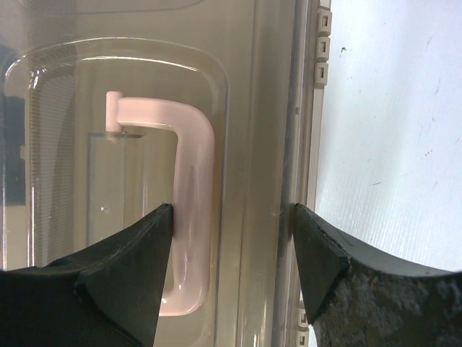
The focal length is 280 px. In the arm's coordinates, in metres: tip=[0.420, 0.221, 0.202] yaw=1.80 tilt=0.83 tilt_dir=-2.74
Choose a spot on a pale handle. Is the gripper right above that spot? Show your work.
Pale handle: at (193, 181)
Where the gripper would land: (232, 212)
Error right in the image: about -0.013 m
Error up in the image: about 0.017 m
Image right, in the arm's axes = (cos(yaw), sin(yaw)) = (cos(1.80), sin(1.80)) = (-0.227, 0.974)
Image up, in the arm's axes = (-sin(yaw), cos(yaw)) = (-0.974, -0.227)
Move = error right * image right + error up * image up = -0.013 * (-0.227, 0.974) + 0.017 * (-0.974, -0.227) = (-0.014, -0.017) m
Target = tip + move = (0.420, 0.221) + (-0.014, -0.017) = (0.406, 0.204) m
Length of the move = sqrt((-0.014)^2 + (-0.017)^2) = 0.022 m
Lined up (within 0.02 m)? 0.022 >= 0.02, so no
